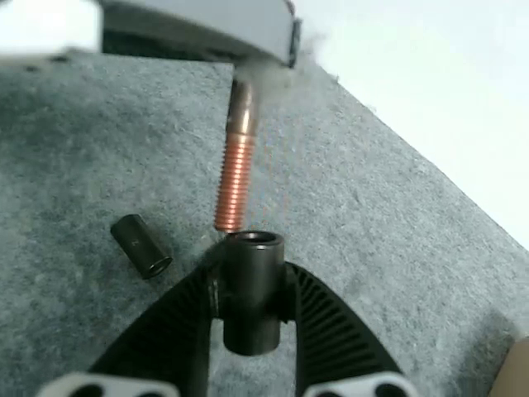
Distance of the loose black sleeve from the lens?
(A) 2.6 inches
(B) 7.9 inches
(C) 5.5 inches
(D) 3.8 inches
-> B
The threaded shaft: how long?
(A) 1.8 inches
(B) 2.8 inches
-> A
How long is the loose black sleeve in actual size?
(A) 0.8 inches
(B) 1.5 inches
-> B
How far would I have to move to get from the loose black sleeve at (142, 245) to the threaded shaft at (235, 177) in a straight line?
(A) 4.2 inches
(B) 7.1 inches
-> A
Quick one: depth of the threaded shaft?
(A) 4.6 inches
(B) 16.0 inches
(C) 8.6 inches
-> A
